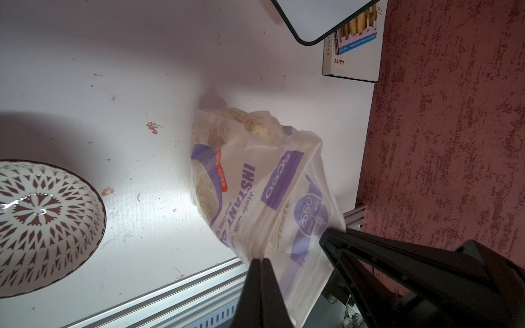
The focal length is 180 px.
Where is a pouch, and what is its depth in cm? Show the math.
Pixel: (256, 184)
Edge pixels: (222, 243), (322, 155)
Size in pixels = sqrt((322 - 222)^2 + (243 - 155)^2) = 133 px
Actual size ≈ 9.4 cm
Distance from the camera = focal length * actual size / size in pixels = 180 * 9.4 / 133 = 12.7 cm
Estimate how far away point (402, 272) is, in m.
0.10
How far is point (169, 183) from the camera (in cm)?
27.2
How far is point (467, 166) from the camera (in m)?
0.45
